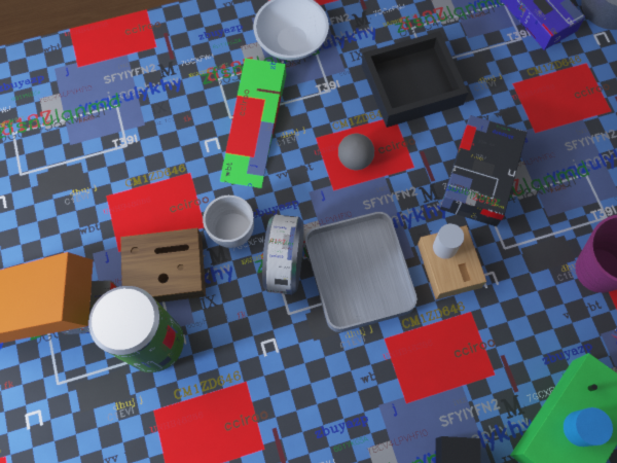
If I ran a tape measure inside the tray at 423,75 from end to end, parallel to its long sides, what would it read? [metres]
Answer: 0.09
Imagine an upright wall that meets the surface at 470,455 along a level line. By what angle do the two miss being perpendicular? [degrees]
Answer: 0
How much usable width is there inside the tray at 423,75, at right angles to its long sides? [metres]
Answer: 0.08
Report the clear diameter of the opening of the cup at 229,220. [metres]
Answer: 0.05
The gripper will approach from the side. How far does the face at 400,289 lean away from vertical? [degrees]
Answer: 90
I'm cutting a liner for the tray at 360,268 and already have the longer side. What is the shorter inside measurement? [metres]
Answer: 0.10
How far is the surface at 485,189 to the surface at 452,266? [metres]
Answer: 0.10
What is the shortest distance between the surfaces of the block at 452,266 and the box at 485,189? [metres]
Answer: 0.02
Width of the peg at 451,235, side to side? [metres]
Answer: 0.03
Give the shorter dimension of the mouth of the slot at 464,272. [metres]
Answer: 0.01
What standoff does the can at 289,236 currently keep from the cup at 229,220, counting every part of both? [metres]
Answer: 0.02
